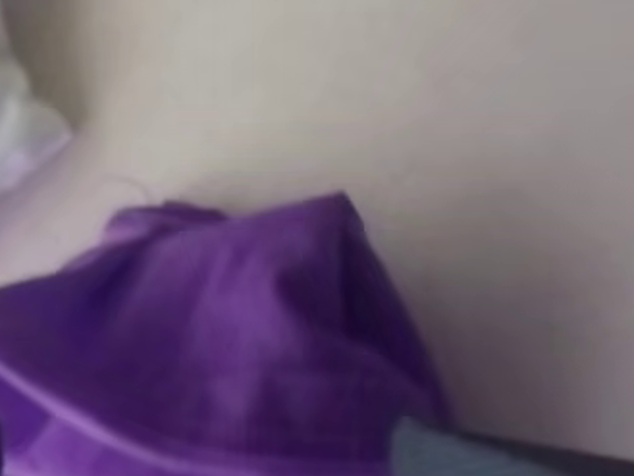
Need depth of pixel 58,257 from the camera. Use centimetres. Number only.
29.1
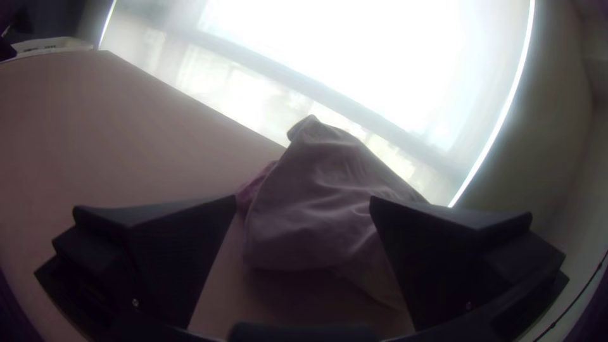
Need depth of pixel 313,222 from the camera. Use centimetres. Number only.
19.3
